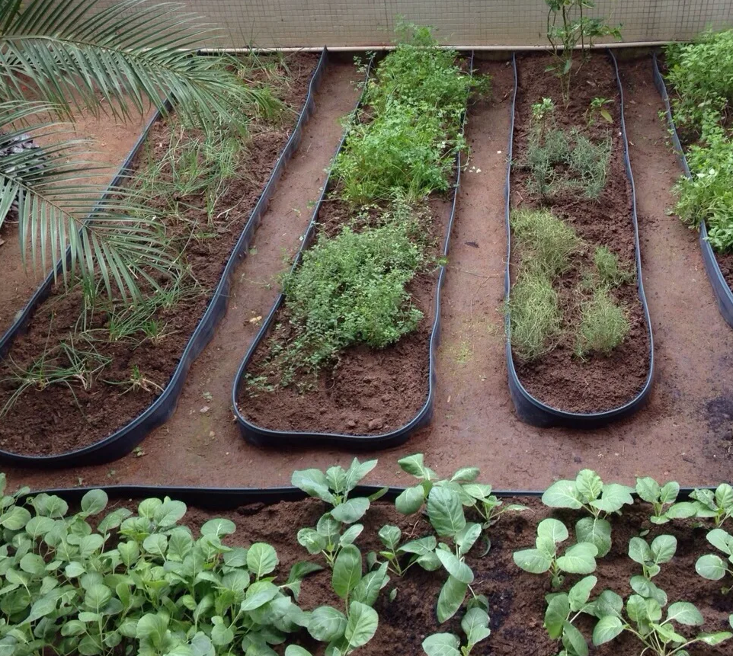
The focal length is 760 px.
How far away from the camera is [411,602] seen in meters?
2.63

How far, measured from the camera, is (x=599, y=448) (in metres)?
3.35

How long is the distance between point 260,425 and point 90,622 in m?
1.20

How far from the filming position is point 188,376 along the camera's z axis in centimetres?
387

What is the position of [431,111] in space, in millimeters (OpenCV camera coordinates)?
(425, -1412, 4986)

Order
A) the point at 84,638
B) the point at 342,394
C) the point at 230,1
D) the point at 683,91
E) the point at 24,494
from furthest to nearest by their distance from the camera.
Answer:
the point at 230,1 > the point at 683,91 > the point at 342,394 > the point at 24,494 > the point at 84,638

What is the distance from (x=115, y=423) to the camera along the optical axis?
11.7 ft

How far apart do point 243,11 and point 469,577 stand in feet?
16.1

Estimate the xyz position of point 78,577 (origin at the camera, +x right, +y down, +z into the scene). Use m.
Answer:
(-1.01, 0.88, 2.69)

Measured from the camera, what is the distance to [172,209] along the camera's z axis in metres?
4.59

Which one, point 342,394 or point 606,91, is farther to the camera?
point 606,91

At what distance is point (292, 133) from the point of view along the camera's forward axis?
5.14m

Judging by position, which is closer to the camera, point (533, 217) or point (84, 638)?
point (84, 638)

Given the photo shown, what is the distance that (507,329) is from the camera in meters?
3.72

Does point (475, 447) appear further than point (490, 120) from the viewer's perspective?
No

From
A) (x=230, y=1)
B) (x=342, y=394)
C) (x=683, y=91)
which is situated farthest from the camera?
(x=230, y=1)

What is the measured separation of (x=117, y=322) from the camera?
12.8 ft

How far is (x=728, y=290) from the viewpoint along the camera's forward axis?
379cm

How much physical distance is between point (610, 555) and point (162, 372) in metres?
2.24

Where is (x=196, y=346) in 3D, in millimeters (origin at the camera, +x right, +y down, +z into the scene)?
(-870, 94, 3918)

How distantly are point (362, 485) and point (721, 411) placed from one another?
1694 millimetres

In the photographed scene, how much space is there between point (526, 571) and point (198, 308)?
2219mm

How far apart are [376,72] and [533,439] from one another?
3.26 meters
